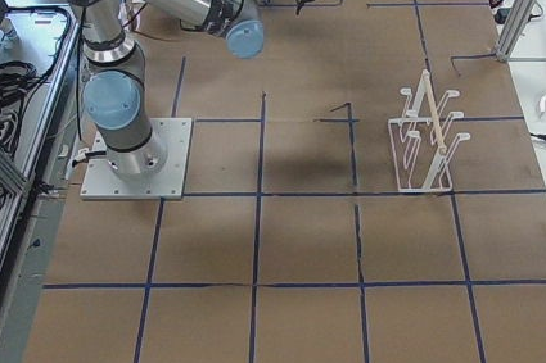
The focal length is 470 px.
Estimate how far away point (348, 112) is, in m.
1.308
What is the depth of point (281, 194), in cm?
118.2
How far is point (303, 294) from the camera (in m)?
1.051
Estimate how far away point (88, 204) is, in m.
1.166
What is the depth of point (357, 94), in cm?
134.7
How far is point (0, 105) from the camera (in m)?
2.166
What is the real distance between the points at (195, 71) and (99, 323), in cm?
76.7
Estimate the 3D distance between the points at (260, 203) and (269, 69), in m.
0.460
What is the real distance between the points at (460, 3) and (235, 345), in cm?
128.2
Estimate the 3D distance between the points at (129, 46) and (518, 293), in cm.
103.0
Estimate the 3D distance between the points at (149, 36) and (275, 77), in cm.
42.0
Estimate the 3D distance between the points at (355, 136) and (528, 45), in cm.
74.1
